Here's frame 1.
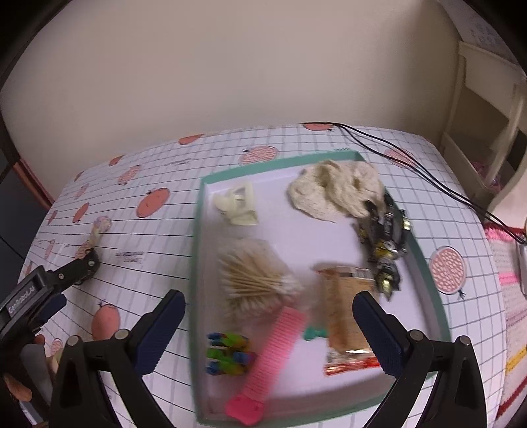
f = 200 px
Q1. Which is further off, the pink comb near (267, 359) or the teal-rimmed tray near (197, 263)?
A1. teal-rimmed tray

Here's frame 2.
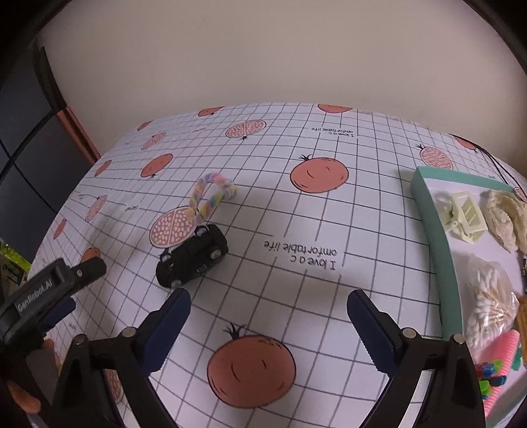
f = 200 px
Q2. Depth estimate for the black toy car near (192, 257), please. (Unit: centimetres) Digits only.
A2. 16.6

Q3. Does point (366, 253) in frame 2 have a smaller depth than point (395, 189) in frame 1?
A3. yes

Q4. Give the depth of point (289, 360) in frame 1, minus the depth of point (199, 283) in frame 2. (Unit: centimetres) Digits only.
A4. -2.5

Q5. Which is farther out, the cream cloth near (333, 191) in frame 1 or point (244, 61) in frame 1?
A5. point (244, 61) in frame 1

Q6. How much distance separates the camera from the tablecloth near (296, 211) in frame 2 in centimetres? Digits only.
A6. 20.4

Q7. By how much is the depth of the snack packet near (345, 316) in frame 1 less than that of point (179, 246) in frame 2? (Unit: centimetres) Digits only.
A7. 4.4

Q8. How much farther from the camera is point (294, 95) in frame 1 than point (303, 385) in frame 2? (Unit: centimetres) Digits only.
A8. 24.4

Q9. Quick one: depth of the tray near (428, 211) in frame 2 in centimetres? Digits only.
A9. 15.2

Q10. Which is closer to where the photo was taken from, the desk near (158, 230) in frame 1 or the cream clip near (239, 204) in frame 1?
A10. cream clip

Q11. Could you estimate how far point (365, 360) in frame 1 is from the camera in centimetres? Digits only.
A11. 10.6

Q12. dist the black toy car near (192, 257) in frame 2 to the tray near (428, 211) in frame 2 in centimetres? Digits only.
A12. 22.8

